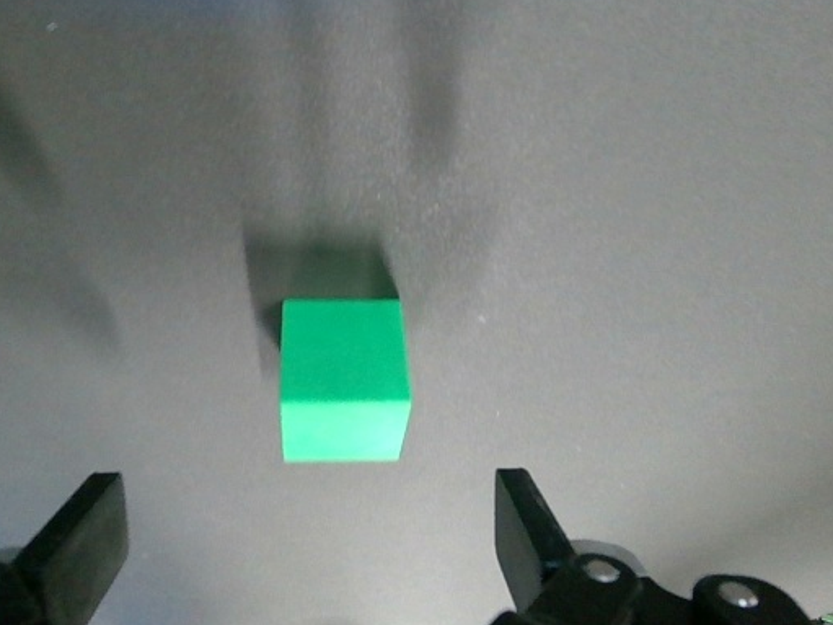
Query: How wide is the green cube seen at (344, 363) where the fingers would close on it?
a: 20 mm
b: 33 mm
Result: b
